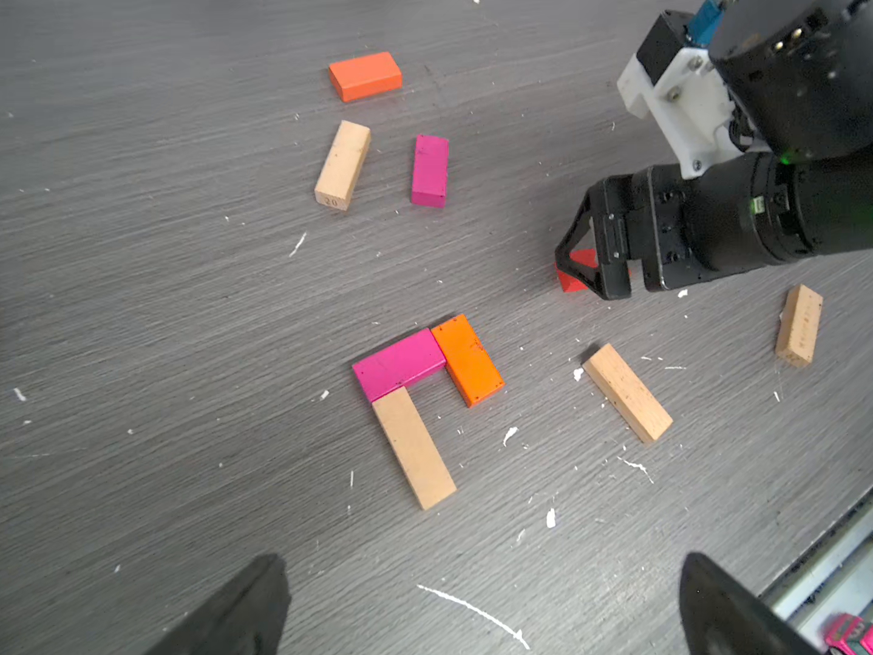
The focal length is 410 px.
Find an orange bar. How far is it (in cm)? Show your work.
Position in the image: (476, 377)
Edges: (445, 323), (487, 397)
Size in pixels = √((487 - 445)² + (397 - 323)²) = 85 px
Physical size ≈ 6.1 cm
Depth = focal length · physical size / size in pixels = 410 · 6.1 / 85 = 29.4 cm
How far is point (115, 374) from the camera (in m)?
0.263
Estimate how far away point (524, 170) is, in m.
0.396
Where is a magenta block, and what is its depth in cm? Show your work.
Position in the image: (407, 360)
Edges: (361, 384), (438, 346)
Size in pixels = √((438 - 361)² + (384 - 346)²) = 86 px
Physical size ≈ 6.0 cm
Depth = focal length · physical size / size in pixels = 410 · 6.0 / 86 = 28.6 cm
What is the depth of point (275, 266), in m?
0.311
